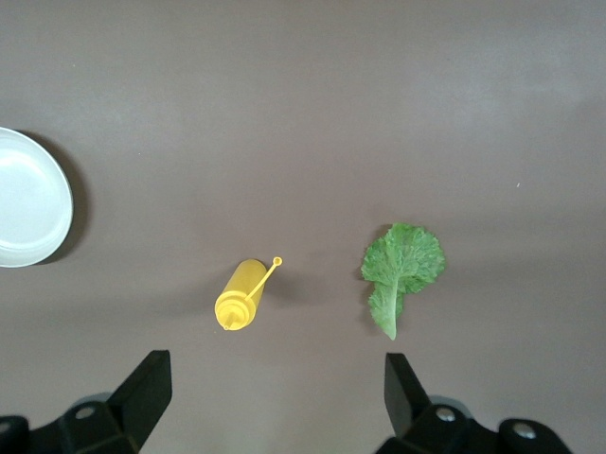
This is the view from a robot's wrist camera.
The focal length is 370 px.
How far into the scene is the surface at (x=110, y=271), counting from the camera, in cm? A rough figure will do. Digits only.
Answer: 56
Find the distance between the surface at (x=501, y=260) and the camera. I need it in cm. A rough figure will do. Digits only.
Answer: 56
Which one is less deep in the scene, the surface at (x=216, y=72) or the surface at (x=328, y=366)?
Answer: surface at (x=216, y=72)
